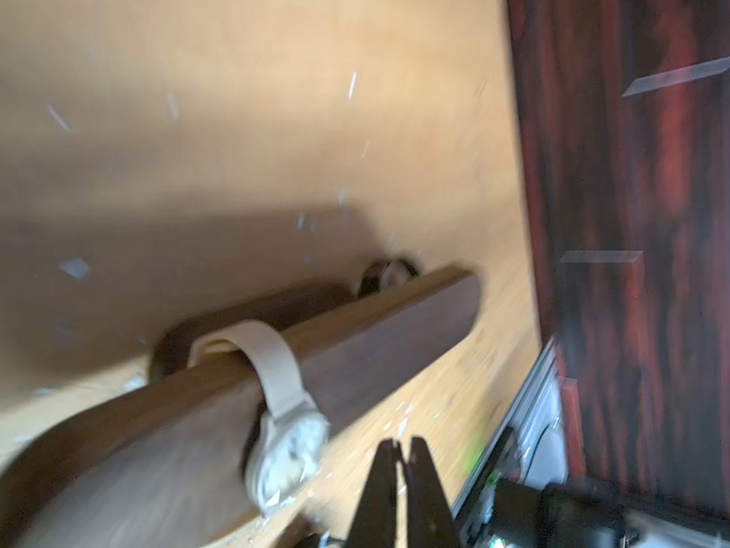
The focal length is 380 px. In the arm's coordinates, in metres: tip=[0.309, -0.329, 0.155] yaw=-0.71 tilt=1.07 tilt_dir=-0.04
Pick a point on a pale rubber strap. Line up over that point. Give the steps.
Pale rubber strap: at (251, 338)
Spot straight below the gripper: (266, 416)
Offset right in the image ≈ 0.002 m
Offset up in the image ≈ 0.022 m
Image right, in the arm's axes = (cos(yaw), sin(yaw)) = (cos(-0.71), sin(-0.71)) = (0.758, -0.652)
Image up, in the arm's axes = (-sin(yaw), cos(yaw)) = (0.652, 0.758)
Move = offset right × image right + offset up × image up = 0.002 × (0.758, -0.652) + 0.022 × (0.652, 0.758) = (0.016, 0.015) m
New position = tip + move = (0.309, -0.329) + (0.016, 0.015) = (0.325, -0.314) m
Distance to move = √(0.016² + 0.015²) = 0.022 m
Lined up before the move (within 0.02 m)? 0.022 ≥ 0.02, so no
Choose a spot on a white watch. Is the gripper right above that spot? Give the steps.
White watch: at (285, 454)
Spot straight below the gripper: (266, 416)
Offset right in the image ≈ 0.010 m
Offset up in the image ≈ -0.014 m
Image right, in the arm's axes = (cos(yaw), sin(yaw)) = (cos(-0.71), sin(-0.71)) = (0.758, -0.652)
Image up, in the arm's axes = (-sin(yaw), cos(yaw)) = (0.652, 0.758)
Move = offset right × image right + offset up × image up = 0.010 × (0.758, -0.652) + (-0.014) × (0.652, 0.758) = (-0.002, -0.017) m
New position = tip + move = (0.309, -0.329) + (-0.002, -0.017) = (0.307, -0.346) m
Distance to move = √((-0.002)² + (-0.017)²) = 0.017 m
Lined up (within 0.02 m)? 0.017 < 0.02, so yes
